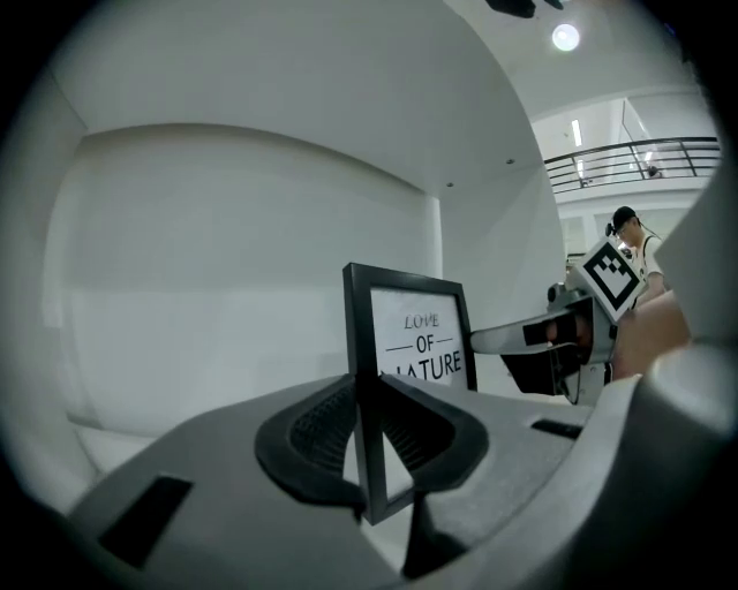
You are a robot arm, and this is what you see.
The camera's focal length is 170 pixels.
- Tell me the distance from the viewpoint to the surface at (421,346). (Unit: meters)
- Roughly 0.139 meters from the viewpoint.
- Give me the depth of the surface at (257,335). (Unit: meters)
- Close to 0.200 meters.
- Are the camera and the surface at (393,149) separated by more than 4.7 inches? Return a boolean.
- true
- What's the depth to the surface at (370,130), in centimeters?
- 20.5 centimeters.
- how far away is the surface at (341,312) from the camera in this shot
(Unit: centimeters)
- Close to 26.5 centimeters.
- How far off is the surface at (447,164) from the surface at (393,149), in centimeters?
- Around 10.8 centimeters, point to point.
